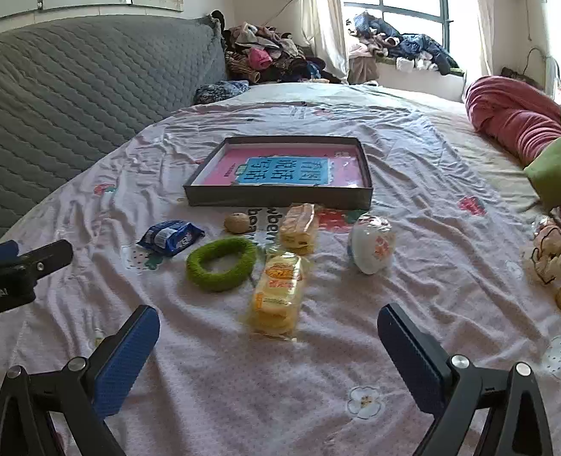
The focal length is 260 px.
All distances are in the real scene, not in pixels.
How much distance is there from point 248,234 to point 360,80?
102.64 inches

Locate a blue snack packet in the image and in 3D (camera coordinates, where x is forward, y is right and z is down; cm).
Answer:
(170, 237), at (30.9, -13.8, 1.2)

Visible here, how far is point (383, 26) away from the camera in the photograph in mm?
2183

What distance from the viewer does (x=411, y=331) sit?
0.082 m

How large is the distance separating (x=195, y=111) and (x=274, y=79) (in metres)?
1.064

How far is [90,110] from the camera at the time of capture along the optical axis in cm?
63.1

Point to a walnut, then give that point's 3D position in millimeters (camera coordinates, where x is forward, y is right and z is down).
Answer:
(237, 223), at (349, -57, -6)

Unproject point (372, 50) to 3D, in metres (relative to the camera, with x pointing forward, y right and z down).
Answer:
(2.126, 0.962, -1.819)

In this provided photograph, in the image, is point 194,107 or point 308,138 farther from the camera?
point 194,107

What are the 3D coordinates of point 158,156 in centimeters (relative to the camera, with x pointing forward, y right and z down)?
(60.2, -31.1, -18.4)

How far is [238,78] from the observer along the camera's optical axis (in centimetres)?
165.4

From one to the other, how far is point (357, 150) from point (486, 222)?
0.997 ft

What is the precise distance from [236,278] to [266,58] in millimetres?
1822

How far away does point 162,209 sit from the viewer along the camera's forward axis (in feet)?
1.336

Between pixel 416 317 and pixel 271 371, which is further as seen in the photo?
pixel 416 317

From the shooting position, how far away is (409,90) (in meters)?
2.303

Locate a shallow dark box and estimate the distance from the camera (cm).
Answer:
[273,197], 39.2 cm

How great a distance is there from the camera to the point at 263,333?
0.209 meters

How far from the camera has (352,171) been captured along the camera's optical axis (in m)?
0.468

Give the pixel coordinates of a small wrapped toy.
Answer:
(555, 257)

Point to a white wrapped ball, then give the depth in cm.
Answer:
(371,244), 24.2 cm

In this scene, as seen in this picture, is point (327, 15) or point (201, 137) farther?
point (327, 15)

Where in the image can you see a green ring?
[221,263]
